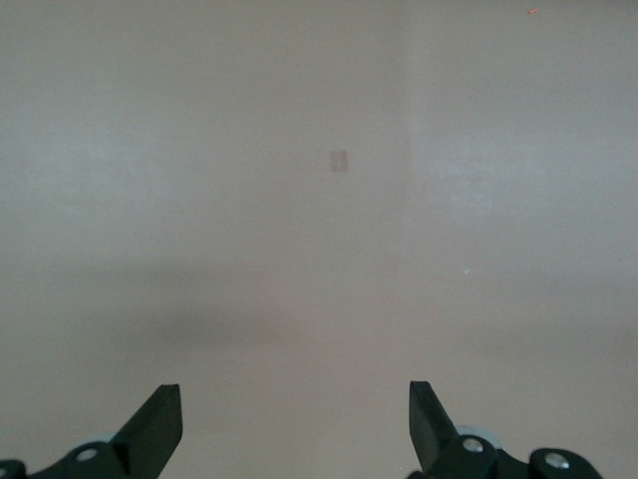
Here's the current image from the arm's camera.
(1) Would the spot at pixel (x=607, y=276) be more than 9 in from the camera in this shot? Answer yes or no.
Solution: yes
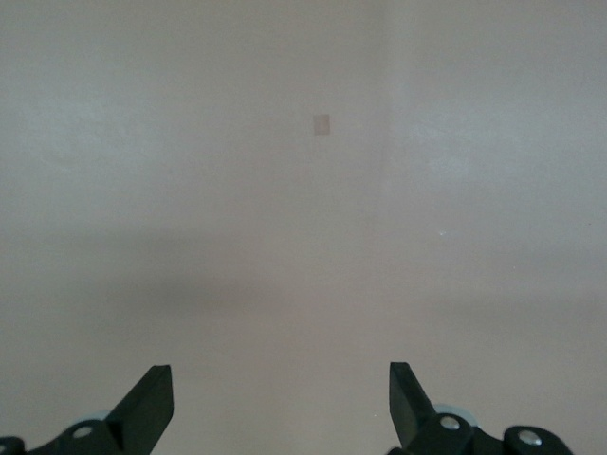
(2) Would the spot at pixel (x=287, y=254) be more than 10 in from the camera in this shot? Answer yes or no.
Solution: yes
